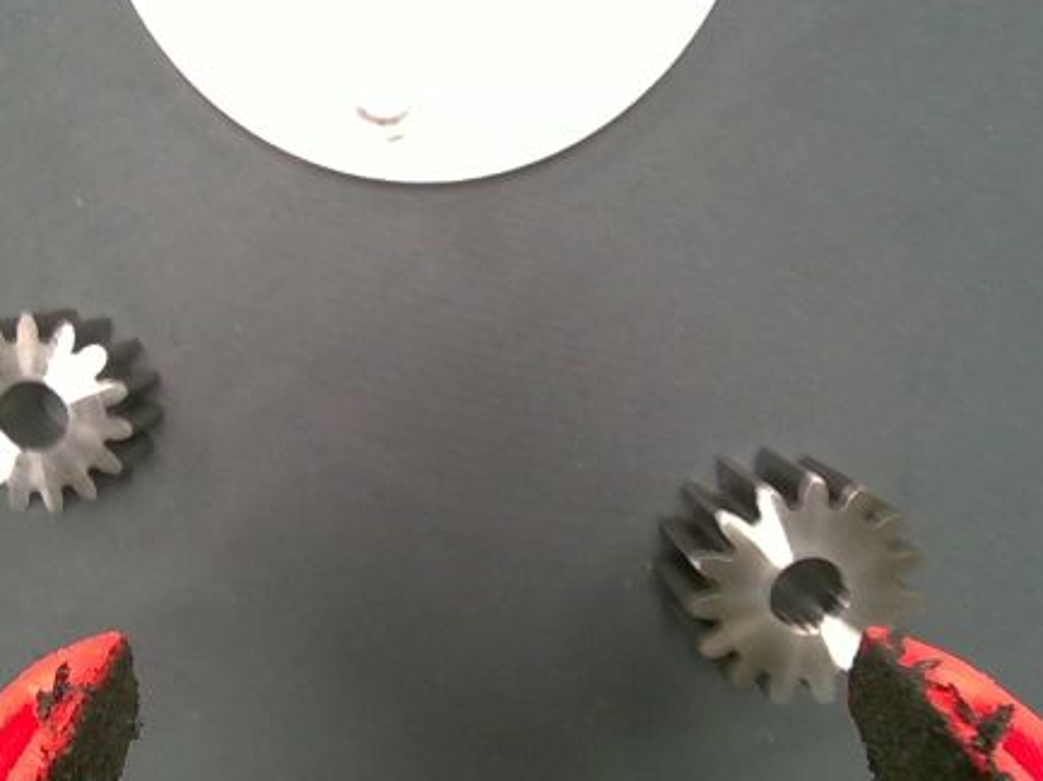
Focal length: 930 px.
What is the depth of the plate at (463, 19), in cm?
19.7
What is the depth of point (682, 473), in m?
0.218
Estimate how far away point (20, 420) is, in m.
0.213
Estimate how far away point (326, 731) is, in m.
0.228
